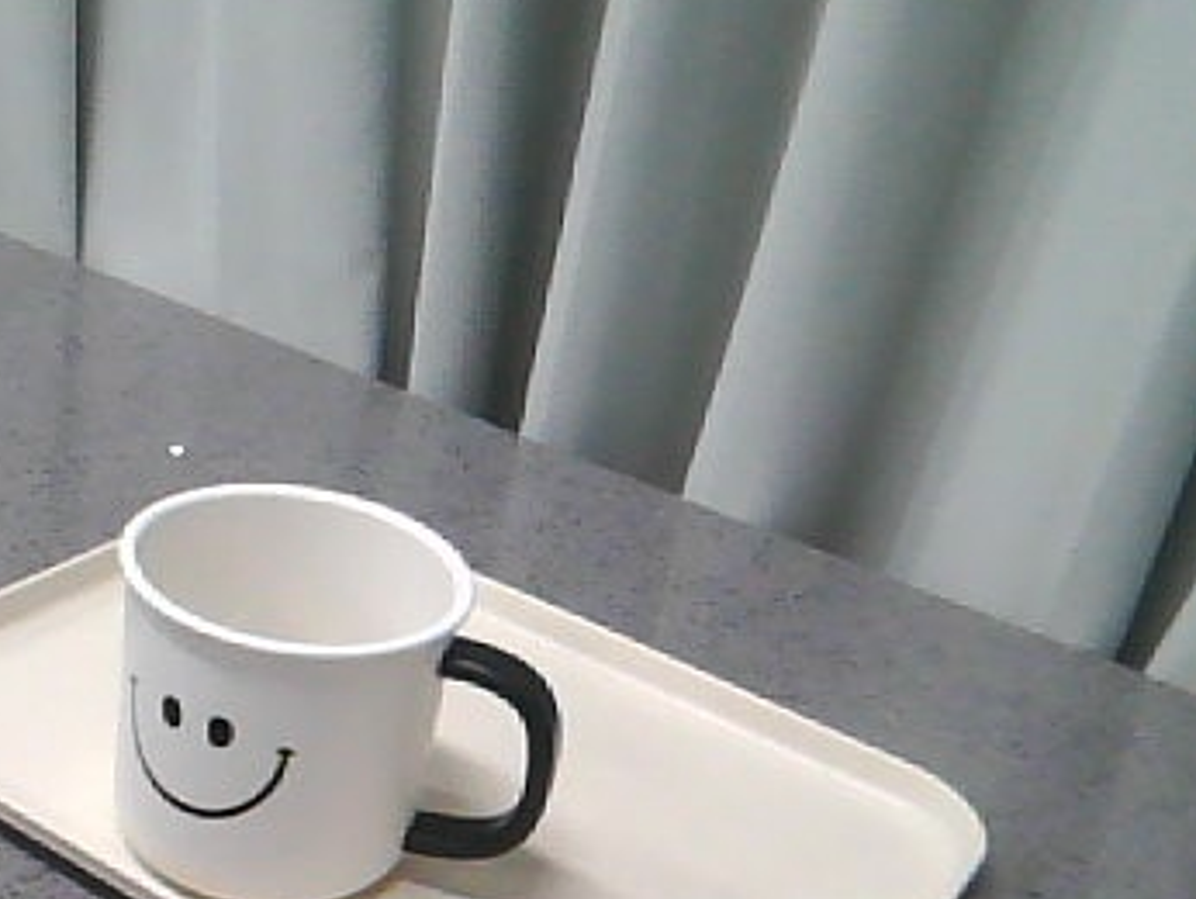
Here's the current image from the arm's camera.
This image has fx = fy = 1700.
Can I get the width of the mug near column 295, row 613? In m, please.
It measures about 0.111m.
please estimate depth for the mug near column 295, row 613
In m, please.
Around 0.495m.
